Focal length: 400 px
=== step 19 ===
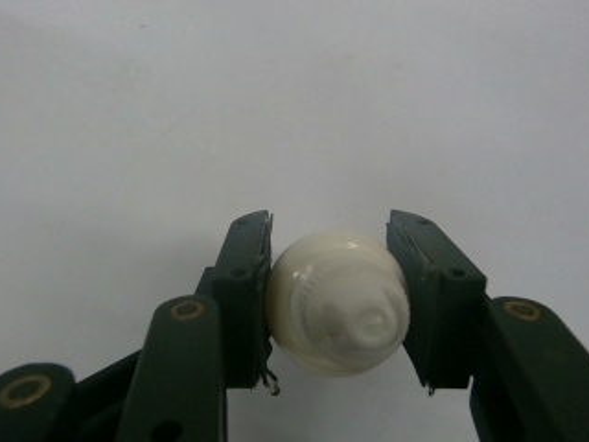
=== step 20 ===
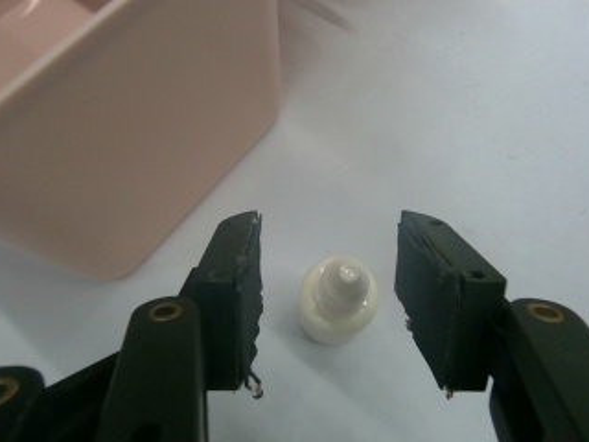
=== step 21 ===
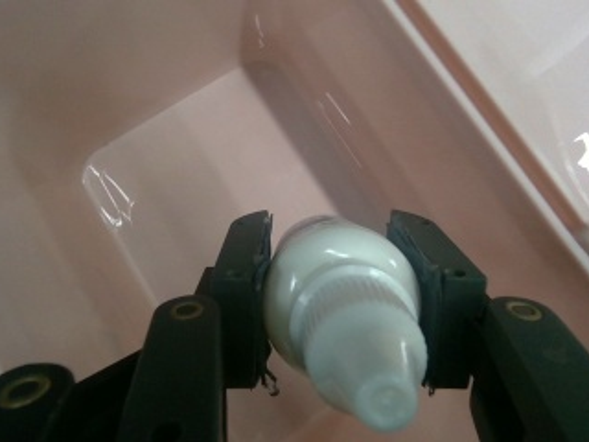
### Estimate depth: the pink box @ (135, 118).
approx. 9.5 inches

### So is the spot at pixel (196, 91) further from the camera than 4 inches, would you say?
yes

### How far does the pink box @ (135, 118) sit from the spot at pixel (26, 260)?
approx. 4.6 inches

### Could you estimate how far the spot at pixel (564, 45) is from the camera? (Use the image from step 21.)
approx. 10.3 inches

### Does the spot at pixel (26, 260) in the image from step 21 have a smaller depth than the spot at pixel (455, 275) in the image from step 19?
no

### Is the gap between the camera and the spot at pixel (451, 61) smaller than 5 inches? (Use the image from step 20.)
no

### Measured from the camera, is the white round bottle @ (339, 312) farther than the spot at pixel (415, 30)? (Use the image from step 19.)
no

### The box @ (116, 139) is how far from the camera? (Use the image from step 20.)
approx. 5.4 inches

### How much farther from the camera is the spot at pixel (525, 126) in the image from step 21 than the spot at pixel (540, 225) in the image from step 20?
1.6 inches

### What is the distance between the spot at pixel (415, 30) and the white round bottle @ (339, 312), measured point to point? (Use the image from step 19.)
approx. 5.1 inches

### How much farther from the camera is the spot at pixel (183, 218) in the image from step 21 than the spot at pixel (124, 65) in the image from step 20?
4.8 inches

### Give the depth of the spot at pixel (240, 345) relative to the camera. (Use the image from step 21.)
approx. 3.0 inches

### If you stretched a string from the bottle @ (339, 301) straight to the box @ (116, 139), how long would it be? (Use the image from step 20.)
approx. 3.7 inches

